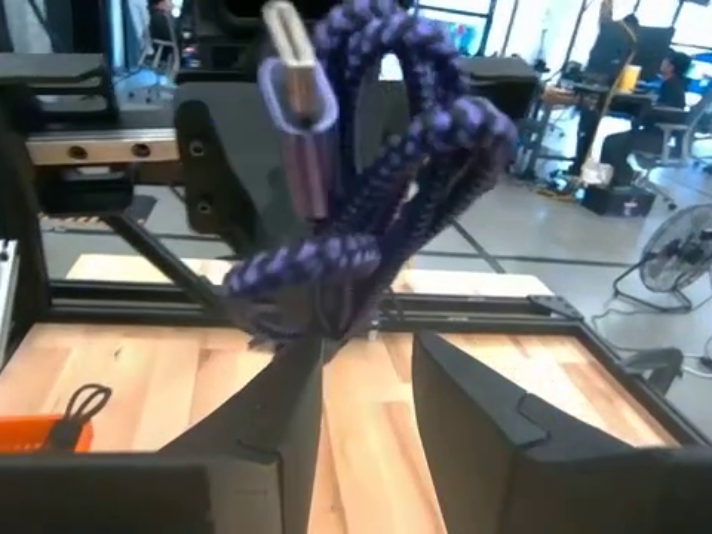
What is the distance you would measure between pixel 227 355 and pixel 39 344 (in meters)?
0.211

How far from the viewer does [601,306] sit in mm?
2830

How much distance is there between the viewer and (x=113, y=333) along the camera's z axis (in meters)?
0.556

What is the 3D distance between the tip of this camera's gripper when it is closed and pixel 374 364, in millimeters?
486

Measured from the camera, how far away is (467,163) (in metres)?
0.093

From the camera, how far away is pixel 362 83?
0.313ft

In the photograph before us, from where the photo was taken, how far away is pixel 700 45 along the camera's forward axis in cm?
460.8

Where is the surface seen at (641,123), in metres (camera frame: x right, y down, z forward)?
(2.582, -1.297, 4.524)

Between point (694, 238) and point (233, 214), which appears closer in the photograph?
point (233, 214)

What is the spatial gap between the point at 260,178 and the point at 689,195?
575.9cm

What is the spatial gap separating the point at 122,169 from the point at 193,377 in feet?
1.268

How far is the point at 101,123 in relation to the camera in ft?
0.510

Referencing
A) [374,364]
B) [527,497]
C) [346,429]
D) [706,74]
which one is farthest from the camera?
[706,74]

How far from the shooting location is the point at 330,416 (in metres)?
0.497

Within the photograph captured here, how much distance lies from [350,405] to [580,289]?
2806 mm

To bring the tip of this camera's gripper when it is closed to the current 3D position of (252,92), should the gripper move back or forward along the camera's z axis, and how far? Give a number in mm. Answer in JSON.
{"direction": "forward", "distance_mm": 33}

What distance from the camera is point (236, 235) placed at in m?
0.164

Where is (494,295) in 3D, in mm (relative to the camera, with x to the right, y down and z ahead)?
(214, 45, 763)

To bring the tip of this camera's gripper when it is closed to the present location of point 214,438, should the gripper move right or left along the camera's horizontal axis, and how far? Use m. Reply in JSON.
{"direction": "left", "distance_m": 0.021}

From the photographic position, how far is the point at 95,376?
0.489 m

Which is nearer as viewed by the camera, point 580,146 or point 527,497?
point 527,497

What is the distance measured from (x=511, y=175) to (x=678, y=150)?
1.492 metres

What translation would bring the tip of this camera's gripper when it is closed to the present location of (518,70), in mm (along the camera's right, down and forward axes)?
(55, -90, 67)

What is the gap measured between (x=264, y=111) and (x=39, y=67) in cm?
7.1

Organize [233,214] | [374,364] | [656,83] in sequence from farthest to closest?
[656,83] → [374,364] → [233,214]

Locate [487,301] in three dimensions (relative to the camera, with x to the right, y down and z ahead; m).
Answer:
(0.194, 0.052, 0.731)

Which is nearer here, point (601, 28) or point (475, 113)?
point (475, 113)
